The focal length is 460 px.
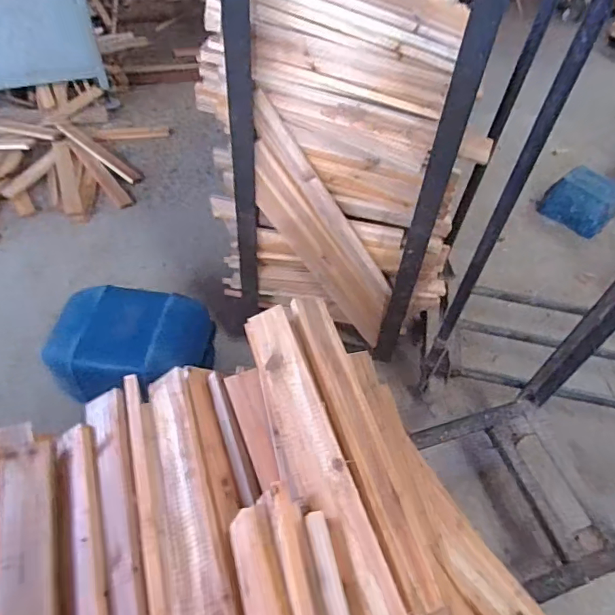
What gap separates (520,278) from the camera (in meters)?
1.84

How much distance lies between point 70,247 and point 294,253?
3.641 feet

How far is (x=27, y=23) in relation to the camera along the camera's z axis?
7.568 feet

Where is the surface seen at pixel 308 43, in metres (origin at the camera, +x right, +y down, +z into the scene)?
(0.004, -0.497, 0.918)

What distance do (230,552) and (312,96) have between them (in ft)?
2.77

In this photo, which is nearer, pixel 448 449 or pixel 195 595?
pixel 195 595

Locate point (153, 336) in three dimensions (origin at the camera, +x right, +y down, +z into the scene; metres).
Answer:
(-0.428, 0.084, 1.300)

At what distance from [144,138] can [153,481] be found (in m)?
2.19

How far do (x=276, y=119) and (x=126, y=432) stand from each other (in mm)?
684

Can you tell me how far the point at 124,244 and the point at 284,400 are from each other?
146.3 centimetres

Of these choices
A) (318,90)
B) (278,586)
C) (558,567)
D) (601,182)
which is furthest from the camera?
(601,182)

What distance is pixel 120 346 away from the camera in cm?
128.6

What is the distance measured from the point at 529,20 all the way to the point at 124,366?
4.102ft

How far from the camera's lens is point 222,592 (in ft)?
1.79

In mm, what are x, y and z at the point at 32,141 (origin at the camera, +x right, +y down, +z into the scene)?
(-1286, -766, 2258)

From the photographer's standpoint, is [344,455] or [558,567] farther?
[558,567]

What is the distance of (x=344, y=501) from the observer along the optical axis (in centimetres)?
58.7

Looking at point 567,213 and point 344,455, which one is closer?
point 344,455

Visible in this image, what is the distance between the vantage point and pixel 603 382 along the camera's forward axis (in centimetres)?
168.2

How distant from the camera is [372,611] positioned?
509mm

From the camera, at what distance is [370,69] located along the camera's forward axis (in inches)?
36.21

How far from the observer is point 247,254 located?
126.7 cm

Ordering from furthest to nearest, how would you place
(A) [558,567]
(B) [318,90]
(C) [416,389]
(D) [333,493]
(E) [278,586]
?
(C) [416,389] > (A) [558,567] > (B) [318,90] > (D) [333,493] > (E) [278,586]
